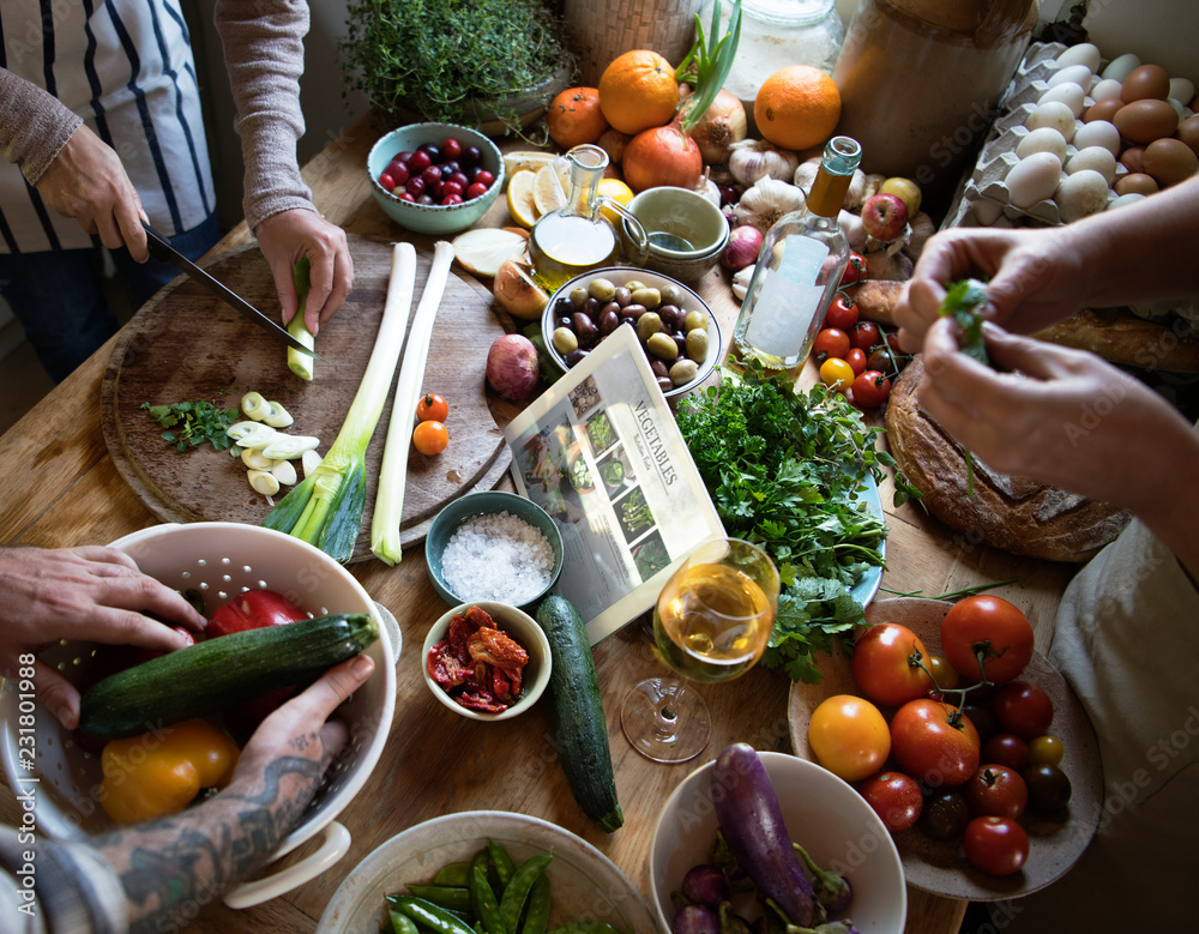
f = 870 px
Input: The plate of tomato at (953,751) — how wide is it in reality (inches)? A rough figure will do.
Output: 10 inches
Input: How long does the green zucchini at (221,673) measure from end to end (inches)? A rough figure will do.
Output: 8 inches
Input: Next, the distance between the bunch of parsley at (795,500) and the loaf of bread at (994,492). (Unit: inches) A rough figure will do.
Output: 9 inches
